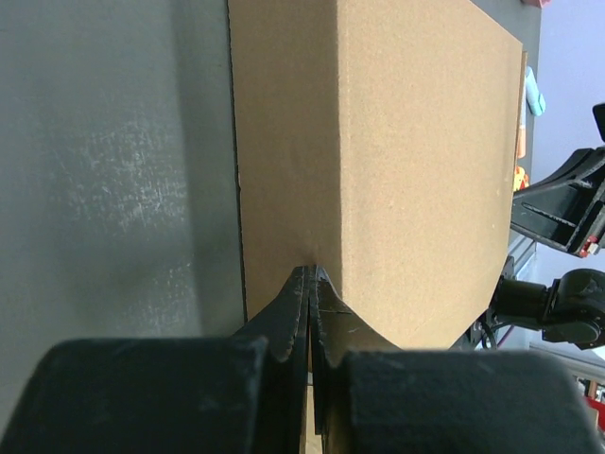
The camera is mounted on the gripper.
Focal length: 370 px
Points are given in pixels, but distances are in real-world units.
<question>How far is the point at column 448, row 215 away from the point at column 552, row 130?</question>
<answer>23.0 inches</answer>
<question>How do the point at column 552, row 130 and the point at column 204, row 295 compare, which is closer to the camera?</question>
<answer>The point at column 204, row 295</answer>
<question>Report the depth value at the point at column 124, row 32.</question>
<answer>5.2 inches</answer>
